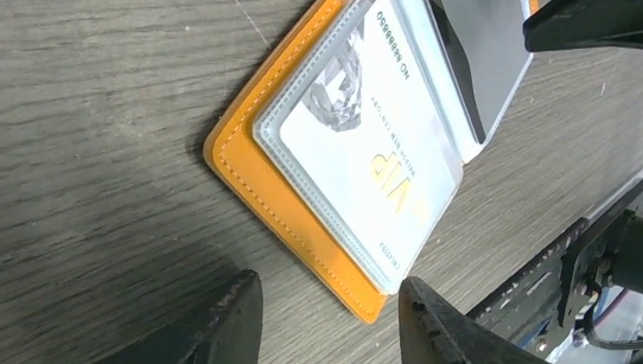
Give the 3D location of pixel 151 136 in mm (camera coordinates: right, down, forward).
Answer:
(-38, -10, 118)

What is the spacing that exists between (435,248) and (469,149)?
0.050 meters

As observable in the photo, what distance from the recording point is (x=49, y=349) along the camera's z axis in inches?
4.40

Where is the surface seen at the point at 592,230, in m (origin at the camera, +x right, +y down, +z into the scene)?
(0.212, 0.038, 0.392)

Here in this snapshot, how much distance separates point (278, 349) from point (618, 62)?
31.1 cm

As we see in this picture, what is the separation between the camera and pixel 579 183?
1.162 feet

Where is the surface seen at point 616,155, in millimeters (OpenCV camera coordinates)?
(234, -21, 401)

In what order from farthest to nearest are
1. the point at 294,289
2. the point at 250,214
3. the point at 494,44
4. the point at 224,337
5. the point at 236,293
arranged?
the point at 494,44
the point at 294,289
the point at 250,214
the point at 236,293
the point at 224,337

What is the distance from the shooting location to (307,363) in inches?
7.07

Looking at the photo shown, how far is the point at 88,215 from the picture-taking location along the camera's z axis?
112 millimetres

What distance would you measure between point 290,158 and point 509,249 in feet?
0.644

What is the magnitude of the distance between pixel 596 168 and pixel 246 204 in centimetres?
32.2

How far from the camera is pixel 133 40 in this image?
0.362 feet

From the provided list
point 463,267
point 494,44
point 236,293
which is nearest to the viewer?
point 236,293

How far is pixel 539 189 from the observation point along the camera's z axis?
30.0cm

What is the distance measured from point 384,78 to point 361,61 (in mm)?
12

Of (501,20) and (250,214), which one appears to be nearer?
(250,214)

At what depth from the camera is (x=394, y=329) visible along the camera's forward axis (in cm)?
21.8

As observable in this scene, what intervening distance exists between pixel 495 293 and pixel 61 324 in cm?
24.9

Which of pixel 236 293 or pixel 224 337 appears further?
pixel 236 293

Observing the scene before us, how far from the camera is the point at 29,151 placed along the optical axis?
10.0cm

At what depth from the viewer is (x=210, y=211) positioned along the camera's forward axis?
5.29 inches
